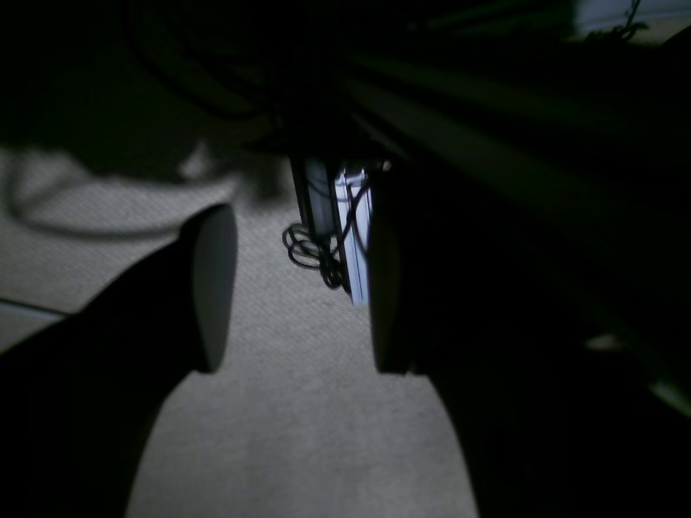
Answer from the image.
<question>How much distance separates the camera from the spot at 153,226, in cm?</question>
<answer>58.7cm.</answer>
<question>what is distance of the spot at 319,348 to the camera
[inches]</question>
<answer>29.9in.</answer>
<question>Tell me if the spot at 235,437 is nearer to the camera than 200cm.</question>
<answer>Yes.</answer>
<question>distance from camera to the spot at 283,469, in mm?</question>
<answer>944mm.</answer>
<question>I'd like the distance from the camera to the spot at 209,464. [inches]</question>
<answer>35.5in.</answer>
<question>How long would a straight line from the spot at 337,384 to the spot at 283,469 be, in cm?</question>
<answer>31.8cm.</answer>
